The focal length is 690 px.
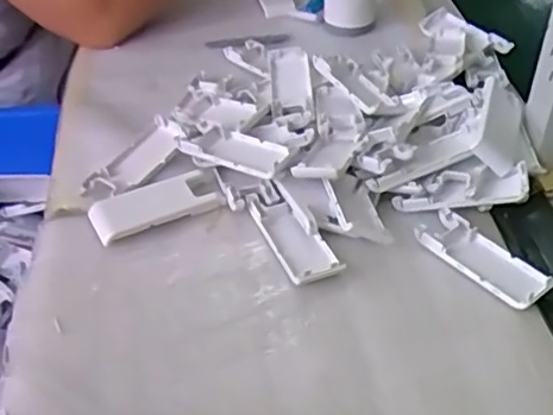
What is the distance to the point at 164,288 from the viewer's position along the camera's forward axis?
1.622 ft

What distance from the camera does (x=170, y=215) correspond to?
1.779 feet

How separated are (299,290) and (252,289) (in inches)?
1.31

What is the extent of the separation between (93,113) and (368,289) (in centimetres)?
33.4

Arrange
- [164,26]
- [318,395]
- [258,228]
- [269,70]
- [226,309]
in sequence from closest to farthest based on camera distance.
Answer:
[318,395]
[226,309]
[258,228]
[269,70]
[164,26]

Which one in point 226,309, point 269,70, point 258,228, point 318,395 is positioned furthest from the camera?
point 269,70

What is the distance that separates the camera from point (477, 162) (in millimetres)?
553

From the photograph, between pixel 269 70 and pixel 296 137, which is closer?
pixel 296 137

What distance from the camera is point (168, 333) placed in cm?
46.6

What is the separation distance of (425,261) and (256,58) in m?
0.345

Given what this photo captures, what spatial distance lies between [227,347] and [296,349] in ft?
0.151

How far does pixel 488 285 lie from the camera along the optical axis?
0.492m

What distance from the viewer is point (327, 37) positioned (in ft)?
2.613

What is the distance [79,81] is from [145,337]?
1.117 feet

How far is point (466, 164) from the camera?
0.554m

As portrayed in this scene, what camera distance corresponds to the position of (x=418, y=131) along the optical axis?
0.589 m

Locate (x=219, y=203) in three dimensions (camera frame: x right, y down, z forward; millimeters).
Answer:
(-46, -3, 554)

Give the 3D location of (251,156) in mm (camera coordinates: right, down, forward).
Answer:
(-20, -42, 567)

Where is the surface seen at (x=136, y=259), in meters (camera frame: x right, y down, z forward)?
(-0.105, 0.039, 0.518)

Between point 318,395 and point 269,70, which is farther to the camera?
point 269,70

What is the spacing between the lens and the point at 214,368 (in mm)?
446

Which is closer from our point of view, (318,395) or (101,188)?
(318,395)

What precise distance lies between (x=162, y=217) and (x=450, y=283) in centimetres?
22.4
